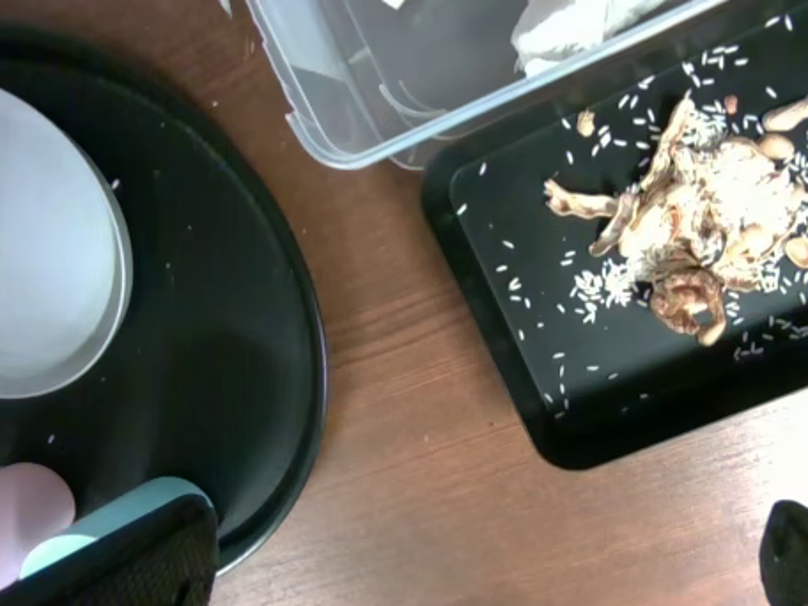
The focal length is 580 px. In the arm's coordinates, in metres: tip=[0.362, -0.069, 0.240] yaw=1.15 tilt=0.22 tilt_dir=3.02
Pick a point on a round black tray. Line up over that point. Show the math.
Round black tray: at (197, 404)
Spot straight below the gripper: (515, 287)
Offset right in the picture ≈ -0.202 m
Offset up in the picture ≈ -0.080 m
Picture right, in the arm's axes = (cos(yaw), sin(yaw)) = (cos(1.15), sin(1.15)) = (0.408, 0.913)
Picture up, in the arm's axes = (-sin(yaw), cos(yaw)) = (-0.913, 0.408)
Move = offset right · picture right + offset up · picture up = -0.202 · (0.408, 0.913) + (-0.080) · (-0.913, 0.408) = (-0.009, -0.217) m
Goal = tip + move = (0.362, -0.069) + (-0.009, -0.217) = (0.353, -0.286) m
Distance to move = √((-0.009)² + (-0.217)²) = 0.217 m
Lined up before moving (within 0.02 m)? 0.217 ≥ 0.02, so no
